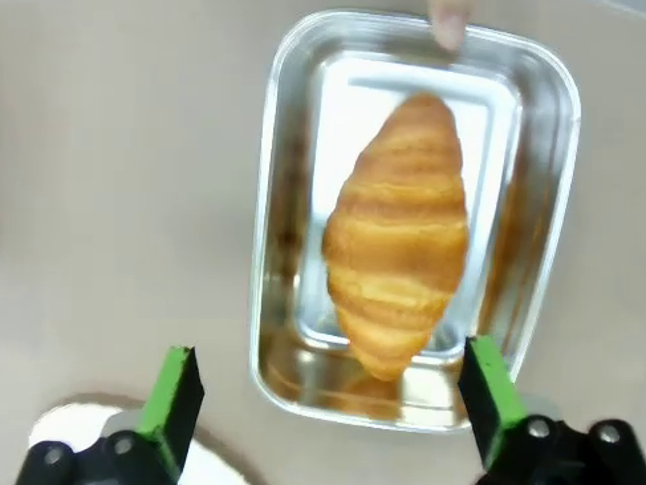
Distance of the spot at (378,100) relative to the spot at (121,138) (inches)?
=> approx. 5.7 in
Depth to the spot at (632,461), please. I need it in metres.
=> approx. 0.078 m
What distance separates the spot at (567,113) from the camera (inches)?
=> approx. 6.9 in
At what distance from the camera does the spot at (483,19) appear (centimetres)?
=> approx. 21.1 cm
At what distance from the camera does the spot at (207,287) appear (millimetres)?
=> approx. 275 mm
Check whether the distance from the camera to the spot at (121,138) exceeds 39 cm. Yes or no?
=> no
